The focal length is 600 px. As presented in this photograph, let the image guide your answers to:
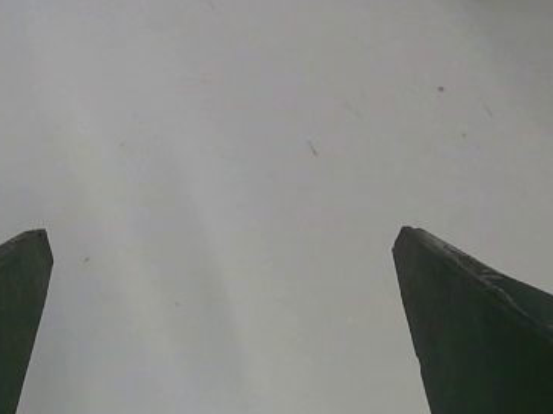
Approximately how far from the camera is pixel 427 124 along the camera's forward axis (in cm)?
40.3

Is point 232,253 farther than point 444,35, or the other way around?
point 444,35

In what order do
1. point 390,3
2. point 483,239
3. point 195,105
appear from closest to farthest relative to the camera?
point 195,105 → point 483,239 → point 390,3

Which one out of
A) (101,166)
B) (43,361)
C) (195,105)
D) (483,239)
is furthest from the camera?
(483,239)

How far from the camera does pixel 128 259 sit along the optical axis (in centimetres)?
33.6

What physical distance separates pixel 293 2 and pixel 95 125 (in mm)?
161

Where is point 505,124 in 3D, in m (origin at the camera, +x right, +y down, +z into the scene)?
(0.156, -0.058, 0.418)

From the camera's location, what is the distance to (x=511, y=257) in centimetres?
39.3

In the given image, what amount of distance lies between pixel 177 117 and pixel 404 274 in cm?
24.5

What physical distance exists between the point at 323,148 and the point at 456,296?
27.2 cm

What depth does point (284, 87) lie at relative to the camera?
385 mm

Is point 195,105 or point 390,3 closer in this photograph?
point 195,105

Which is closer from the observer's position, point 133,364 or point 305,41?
point 133,364

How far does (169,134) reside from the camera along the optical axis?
0.359 m

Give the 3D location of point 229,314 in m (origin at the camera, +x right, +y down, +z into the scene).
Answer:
(-0.027, 0.061, 0.342)

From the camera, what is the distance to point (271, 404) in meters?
0.336

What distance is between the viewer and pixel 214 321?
339 mm

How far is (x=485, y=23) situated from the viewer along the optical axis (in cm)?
43.5

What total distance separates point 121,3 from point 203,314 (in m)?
0.204

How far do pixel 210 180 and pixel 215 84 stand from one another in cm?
6.4

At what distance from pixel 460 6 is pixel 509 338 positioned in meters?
0.391

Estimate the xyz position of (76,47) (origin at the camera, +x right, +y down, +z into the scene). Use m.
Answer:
(-0.125, -0.100, 0.358)

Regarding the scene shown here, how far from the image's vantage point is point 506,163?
16.13 inches
